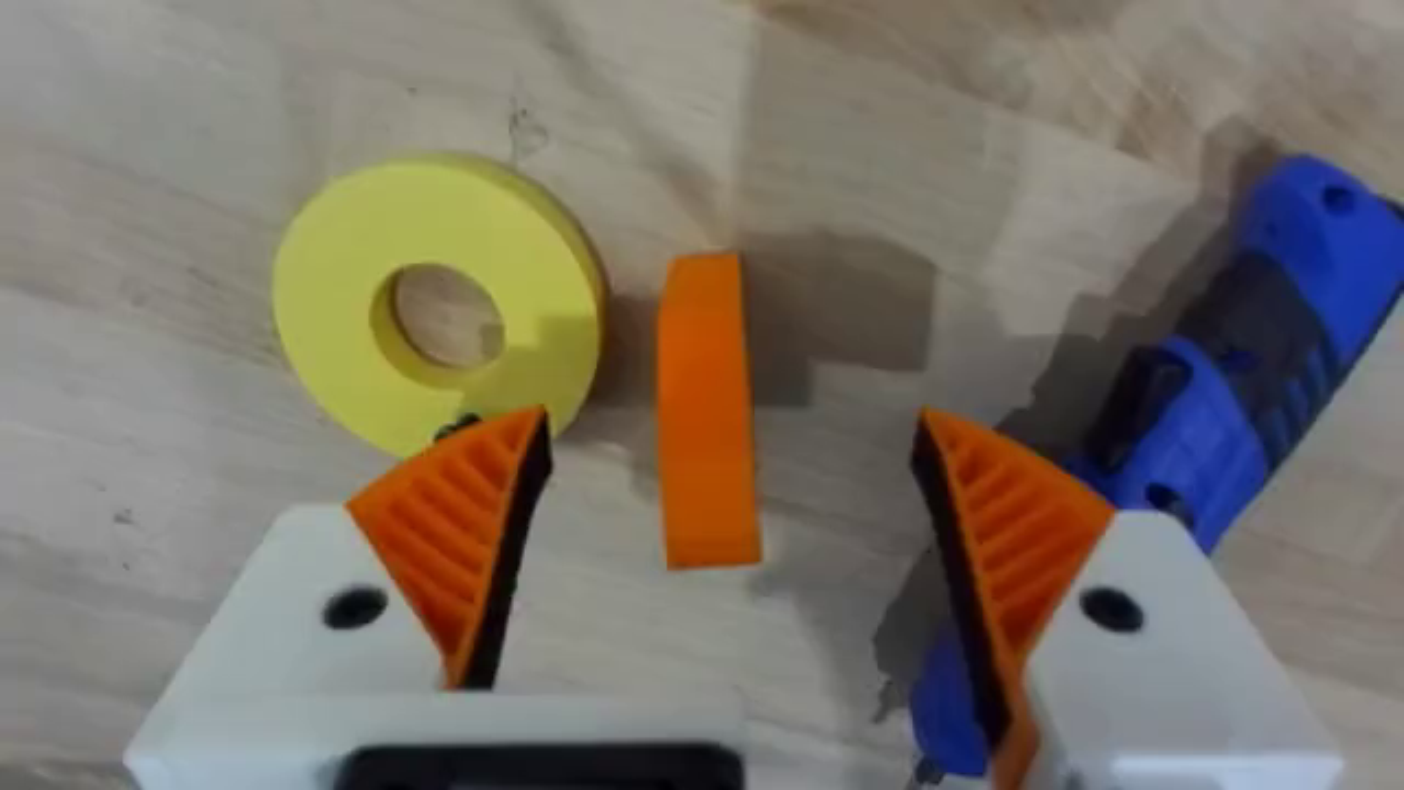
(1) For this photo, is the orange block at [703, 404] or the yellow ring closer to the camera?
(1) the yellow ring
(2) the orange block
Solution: 2
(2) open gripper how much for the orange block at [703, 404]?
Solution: 20 millimeters
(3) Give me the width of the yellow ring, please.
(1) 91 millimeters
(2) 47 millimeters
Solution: 1
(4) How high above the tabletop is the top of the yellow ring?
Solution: 16 millimeters
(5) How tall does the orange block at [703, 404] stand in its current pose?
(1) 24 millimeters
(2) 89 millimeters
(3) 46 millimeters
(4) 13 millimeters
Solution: 2
